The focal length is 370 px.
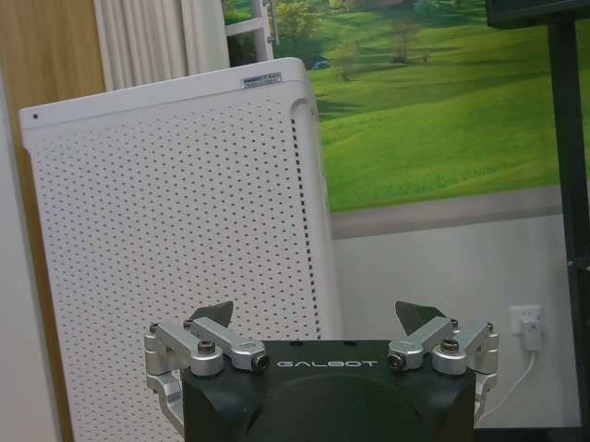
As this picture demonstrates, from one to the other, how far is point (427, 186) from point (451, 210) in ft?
0.33

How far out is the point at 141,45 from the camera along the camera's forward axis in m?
1.04

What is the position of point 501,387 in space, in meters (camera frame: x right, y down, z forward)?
(0.604, 0.486, 1.049)

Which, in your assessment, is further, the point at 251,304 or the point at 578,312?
the point at 578,312

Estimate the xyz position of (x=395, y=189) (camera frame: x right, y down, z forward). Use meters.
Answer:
(0.302, -0.094, 1.097)

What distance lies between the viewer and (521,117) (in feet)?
3.36

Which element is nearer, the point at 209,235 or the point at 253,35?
the point at 209,235

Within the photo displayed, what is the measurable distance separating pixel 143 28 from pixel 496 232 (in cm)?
117.3

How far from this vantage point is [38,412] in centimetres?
76.6

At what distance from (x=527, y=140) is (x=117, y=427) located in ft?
4.04

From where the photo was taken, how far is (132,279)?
0.68 m

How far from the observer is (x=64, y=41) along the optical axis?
3.048 feet

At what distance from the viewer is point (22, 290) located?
2.467 feet

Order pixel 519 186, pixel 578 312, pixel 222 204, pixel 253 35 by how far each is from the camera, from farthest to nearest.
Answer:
pixel 253 35, pixel 519 186, pixel 578 312, pixel 222 204

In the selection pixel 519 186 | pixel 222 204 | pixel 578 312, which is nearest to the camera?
pixel 222 204

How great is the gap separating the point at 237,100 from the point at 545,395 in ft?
3.89

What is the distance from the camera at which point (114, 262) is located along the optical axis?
684mm

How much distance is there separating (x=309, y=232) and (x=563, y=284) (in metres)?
0.86

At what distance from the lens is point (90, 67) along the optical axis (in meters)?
1.01

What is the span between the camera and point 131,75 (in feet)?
3.45

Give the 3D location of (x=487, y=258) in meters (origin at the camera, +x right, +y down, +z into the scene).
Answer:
(0.564, 0.111, 1.063)

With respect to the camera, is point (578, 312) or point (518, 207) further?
point (518, 207)

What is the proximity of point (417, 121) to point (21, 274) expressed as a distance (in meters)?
1.06
